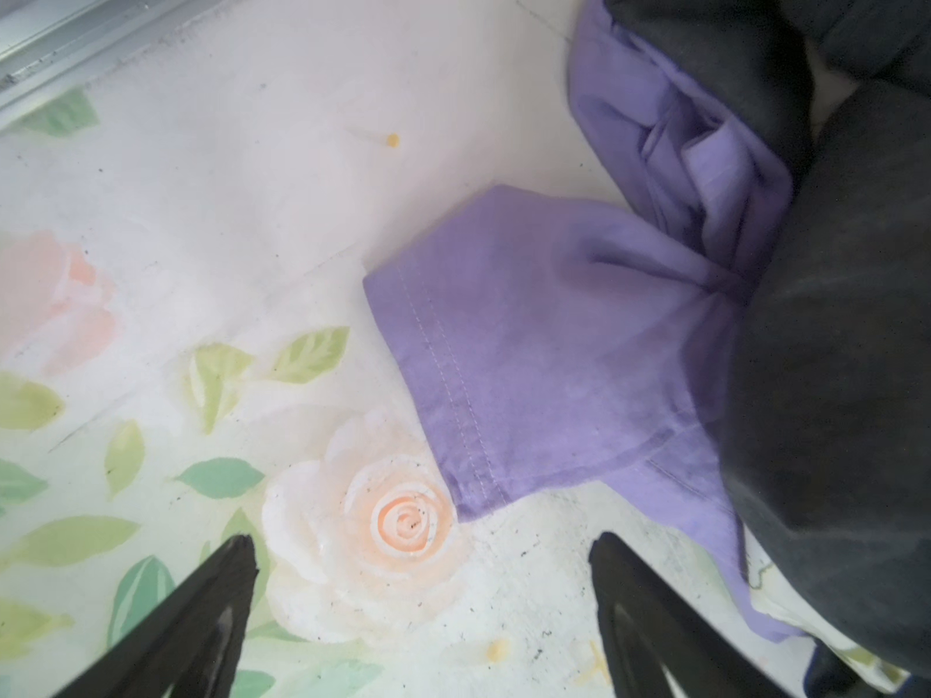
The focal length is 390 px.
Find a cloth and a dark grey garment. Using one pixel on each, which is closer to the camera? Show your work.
Cloth: pixel (557, 316), depth ≈ 13.1 cm
Dark grey garment: pixel (859, 430), depth ≈ 9.4 cm
Compare the depths: 9.4 < 13.1
Closer to the camera: dark grey garment
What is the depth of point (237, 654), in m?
0.086
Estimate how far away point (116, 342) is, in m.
0.130
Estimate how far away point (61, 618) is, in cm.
14.1
